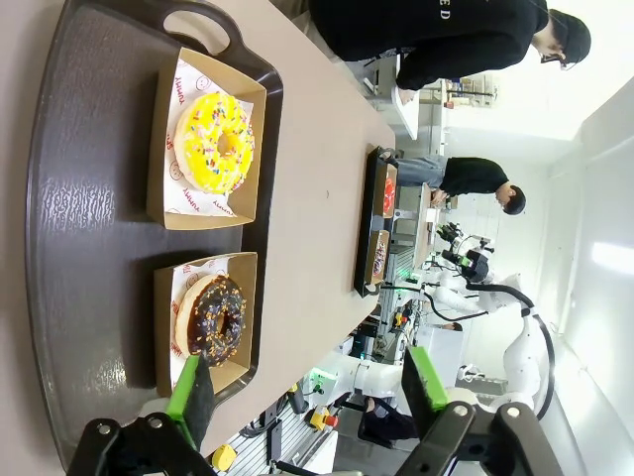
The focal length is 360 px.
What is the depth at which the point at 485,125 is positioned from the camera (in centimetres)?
384.2

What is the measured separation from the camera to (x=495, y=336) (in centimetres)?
382.8

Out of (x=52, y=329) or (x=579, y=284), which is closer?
(x=52, y=329)

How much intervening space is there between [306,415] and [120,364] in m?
0.997

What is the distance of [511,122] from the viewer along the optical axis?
12.262 ft

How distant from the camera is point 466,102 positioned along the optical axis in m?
4.215

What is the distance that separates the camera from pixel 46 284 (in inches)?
7.79

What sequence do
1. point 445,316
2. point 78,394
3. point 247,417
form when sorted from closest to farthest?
point 78,394 < point 247,417 < point 445,316

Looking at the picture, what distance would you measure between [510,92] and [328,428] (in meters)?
4.645

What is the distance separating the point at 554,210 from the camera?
13.450 ft

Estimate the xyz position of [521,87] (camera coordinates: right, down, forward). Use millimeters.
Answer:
(2747, -2069, 3942)

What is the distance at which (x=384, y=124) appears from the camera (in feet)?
3.259

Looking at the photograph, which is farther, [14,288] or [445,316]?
[445,316]

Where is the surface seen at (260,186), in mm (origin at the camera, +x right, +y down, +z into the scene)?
(-65, -65, 411)

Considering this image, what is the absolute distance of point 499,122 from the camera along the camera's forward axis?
3791mm

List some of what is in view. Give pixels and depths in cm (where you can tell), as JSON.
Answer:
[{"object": "brown tray", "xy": [89, 199], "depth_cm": 22.6}, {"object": "chocolate-glazed ring donut", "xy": [213, 317]}]

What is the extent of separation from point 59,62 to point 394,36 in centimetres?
77.6

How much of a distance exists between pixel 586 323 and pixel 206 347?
12.425ft
